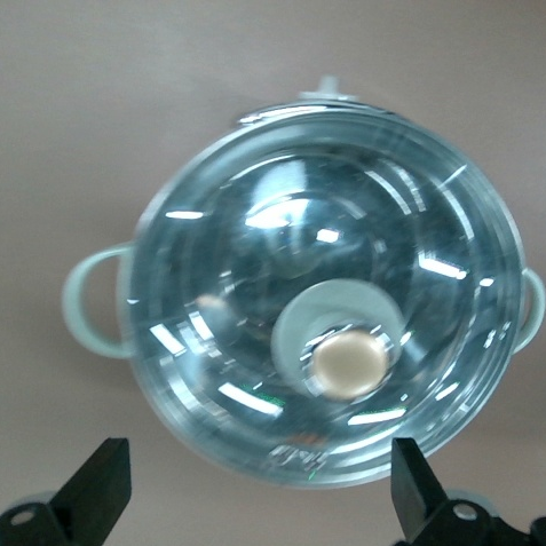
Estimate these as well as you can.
Q1. Measured only along the gripper's pointing direction, how far away from the fingertips is the lid in m?
A1. 0.073 meters

Q2. What horizontal-and-vertical displacement aligns the gripper with the lid in m?
A2. right 0.029 meters / up 0.051 meters

